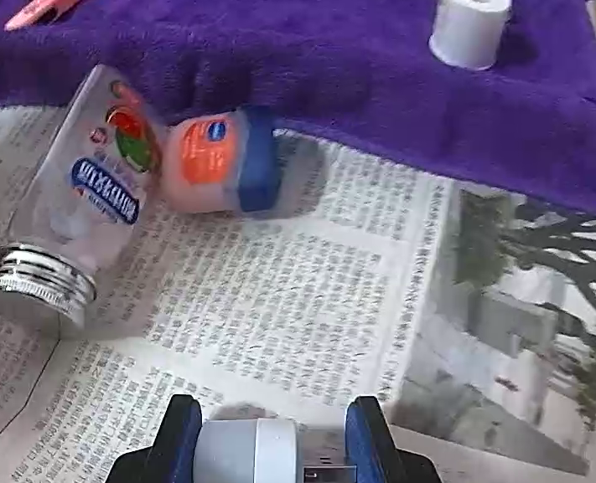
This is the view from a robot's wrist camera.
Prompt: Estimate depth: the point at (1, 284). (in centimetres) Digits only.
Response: 11.8

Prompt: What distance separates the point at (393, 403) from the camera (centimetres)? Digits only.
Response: 13.1

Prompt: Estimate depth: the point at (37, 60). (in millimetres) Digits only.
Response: 173

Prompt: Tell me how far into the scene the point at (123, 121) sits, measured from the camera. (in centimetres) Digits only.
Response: 15.0

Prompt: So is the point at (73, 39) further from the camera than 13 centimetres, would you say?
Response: yes

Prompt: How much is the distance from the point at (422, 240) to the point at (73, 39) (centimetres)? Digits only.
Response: 13.9

